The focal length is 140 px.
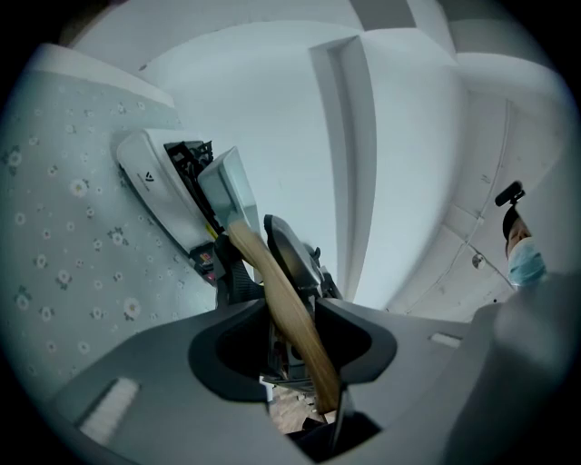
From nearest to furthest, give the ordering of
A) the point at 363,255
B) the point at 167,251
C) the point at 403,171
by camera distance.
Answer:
the point at 167,251 < the point at 403,171 < the point at 363,255

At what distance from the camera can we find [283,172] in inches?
23.14

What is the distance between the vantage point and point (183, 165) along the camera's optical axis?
17.0 cm

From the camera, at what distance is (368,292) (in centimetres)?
149.0

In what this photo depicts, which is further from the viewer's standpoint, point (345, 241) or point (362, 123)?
point (345, 241)

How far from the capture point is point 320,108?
46.5 centimetres

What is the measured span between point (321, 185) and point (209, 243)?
61.7cm

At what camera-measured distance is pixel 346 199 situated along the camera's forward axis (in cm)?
78.0

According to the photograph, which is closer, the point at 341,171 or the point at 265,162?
the point at 265,162

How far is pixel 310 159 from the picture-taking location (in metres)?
0.589

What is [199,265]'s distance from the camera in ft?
0.733

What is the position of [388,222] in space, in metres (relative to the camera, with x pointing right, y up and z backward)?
(0.650, 0.068, -0.796)

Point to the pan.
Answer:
(227, 185)

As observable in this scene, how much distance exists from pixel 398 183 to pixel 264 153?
0.727m

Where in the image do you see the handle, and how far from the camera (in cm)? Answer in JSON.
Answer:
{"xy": [282, 303], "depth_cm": 8.2}

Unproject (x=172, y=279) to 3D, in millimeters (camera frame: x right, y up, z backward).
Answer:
(-184, -74, -170)

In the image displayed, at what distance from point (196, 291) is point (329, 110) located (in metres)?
0.783

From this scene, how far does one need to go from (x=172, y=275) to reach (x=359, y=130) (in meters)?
0.828

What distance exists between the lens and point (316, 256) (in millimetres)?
808
